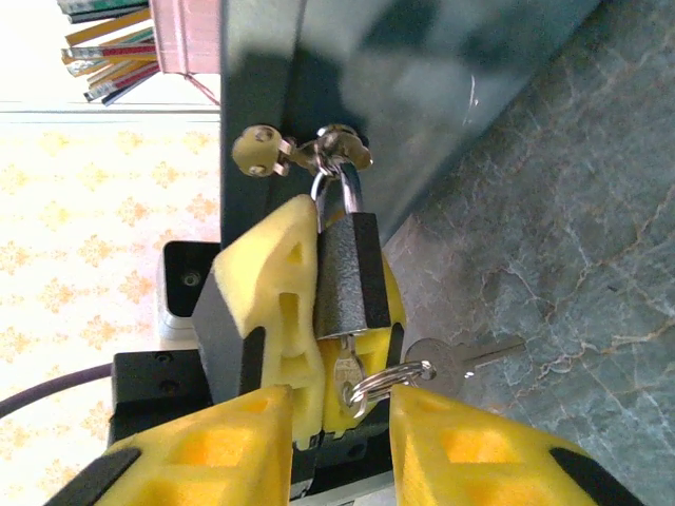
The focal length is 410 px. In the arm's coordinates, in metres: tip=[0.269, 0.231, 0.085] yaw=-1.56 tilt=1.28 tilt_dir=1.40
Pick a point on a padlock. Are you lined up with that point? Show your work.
Padlock: at (348, 276)
Spot straight below the gripper: (584, 356)
Gap right in the picture ~ -0.017 m
Gap up in the picture ~ 0.024 m
Picture right, in the arm's axes = (cos(yaw), sin(yaw)) = (cos(-1.56), sin(-1.56)) = (0.011, -1.000)
Picture up, in the arm's axes = (-sin(yaw), cos(yaw)) = (1.000, 0.011)
Move = gap right * picture right + gap up * picture up = -0.017 * (0.011, -1.000) + 0.024 * (1.000, 0.011) = (0.024, 0.017) m
Goal = tip + move = (0.269, 0.231) + (0.024, 0.017) = (0.293, 0.248) m
Distance to move = sqrt(0.024**2 + 0.017**2) = 0.029 m
Lined up (within 0.02 m)? 0.029 >= 0.02, so no
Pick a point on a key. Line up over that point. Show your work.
Key: at (345, 377)
Spot straight below the gripper: (584, 356)
Gap right in the picture ~ -0.019 m
Gap up in the picture ~ -0.007 m
Picture right, in the arm's axes = (cos(yaw), sin(yaw)) = (cos(-1.56), sin(-1.56)) = (0.011, -1.000)
Picture up, in the arm's axes = (-sin(yaw), cos(yaw)) = (1.000, 0.011)
Move = gap right * picture right + gap up * picture up = -0.019 * (0.011, -1.000) + (-0.007) * (1.000, 0.011) = (-0.007, 0.019) m
Goal = tip + move = (0.269, 0.231) + (-0.007, 0.019) = (0.262, 0.250) m
Distance to move = sqrt((-0.007)**2 + 0.019**2) = 0.02025 m
Lined up already (within 0.02 m)? 0.02025 >= 0.02, so no
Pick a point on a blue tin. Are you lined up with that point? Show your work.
Blue tin: at (443, 95)
Spot straight below the gripper: (584, 356)
Gap right in the picture ~ -0.031 m
Gap up in the picture ~ 0.069 m
Picture right, in the arm's axes = (cos(yaw), sin(yaw)) = (cos(-1.56), sin(-1.56)) = (0.011, -1.000)
Picture up, in the arm's axes = (-sin(yaw), cos(yaw)) = (1.000, 0.011)
Move = gap right * picture right + gap up * picture up = -0.031 * (0.011, -1.000) + 0.069 * (1.000, 0.011) = (0.069, 0.032) m
Goal = tip + move = (0.269, 0.231) + (0.069, 0.032) = (0.338, 0.263) m
Distance to move = sqrt(0.069**2 + 0.032**2) = 0.076 m
Lined up (within 0.02 m)? 0.076 >= 0.02, so no
